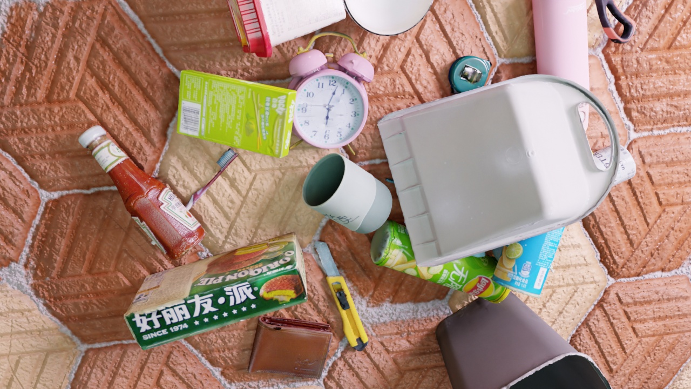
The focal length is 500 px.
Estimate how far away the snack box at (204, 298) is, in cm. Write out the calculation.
Opposite edges: (124, 318), (304, 265)
Actual size ≈ 26.8 cm
Apparent size = √((304 − 124)² + (318 − 265)²) = 188 px
Depth = focal length × actual size ÷ apparent size = 500 × 26.8 ÷ 188 = 71.3 cm
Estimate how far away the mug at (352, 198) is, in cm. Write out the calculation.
Opposite edges: (310, 170), (387, 219)
Actual size ≈ 12.9 cm
Apparent size = √((387 − 310)² + (219 − 170)²) = 91 px
Depth = focal length × actual size ÷ apparent size = 500 × 12.9 ÷ 91 = 70.9 cm
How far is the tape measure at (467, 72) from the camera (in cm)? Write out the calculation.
Opposite edges: (448, 71), (489, 71)
Actual size ≈ 5.7 cm
Apparent size = 489 − 448 = 41 px
Depth = focal length × actual size ÷ apparent size = 500 × 5.7 ÷ 41 = 69.5 cm
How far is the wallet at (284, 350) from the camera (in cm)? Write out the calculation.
Opposite edges: (253, 343), (328, 351)
Actual size ≈ 12.2 cm
Apparent size = √((328 − 253)² + (351 − 343)²) = 75 px
Depth = focal length × actual size ÷ apparent size = 500 × 12.2 ÷ 75 = 81.3 cm
